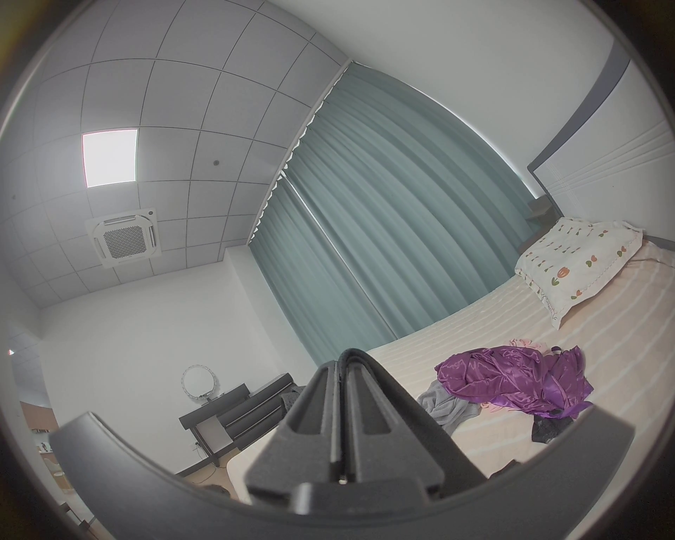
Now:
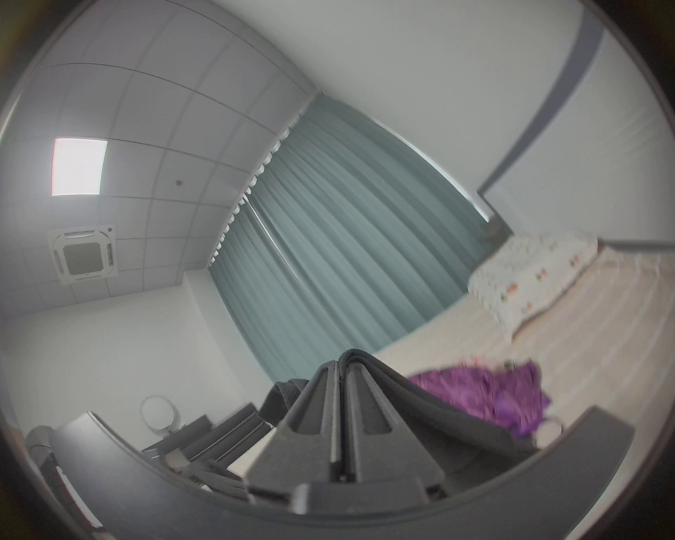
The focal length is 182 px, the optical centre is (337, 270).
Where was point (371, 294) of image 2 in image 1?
[413, 270]
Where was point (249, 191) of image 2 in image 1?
[286, 166]
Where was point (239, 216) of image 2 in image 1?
[277, 192]
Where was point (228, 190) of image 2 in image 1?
[265, 167]
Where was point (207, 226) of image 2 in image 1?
[246, 203]
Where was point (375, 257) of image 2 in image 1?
[419, 232]
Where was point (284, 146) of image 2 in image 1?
[320, 119]
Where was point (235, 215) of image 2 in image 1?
[274, 191]
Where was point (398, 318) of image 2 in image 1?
[440, 296]
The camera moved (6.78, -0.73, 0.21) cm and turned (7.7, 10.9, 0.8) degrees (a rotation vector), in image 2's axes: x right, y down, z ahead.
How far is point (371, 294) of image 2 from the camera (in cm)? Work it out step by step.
In image 1: (413, 270)
Lens distortion: small
Corrected for the turn = (413, 270) rotated by (-7.7, -10.9, -0.8) degrees = (375, 293)
Parallax in x = 375 − 371 = 4 px, too small to triangulate
Depth by eye ≈ 163.4 cm
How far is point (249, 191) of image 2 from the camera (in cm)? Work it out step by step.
In image 1: (286, 166)
Lens distortion: too large to triangulate
Depth by eye ≈ 224.0 cm
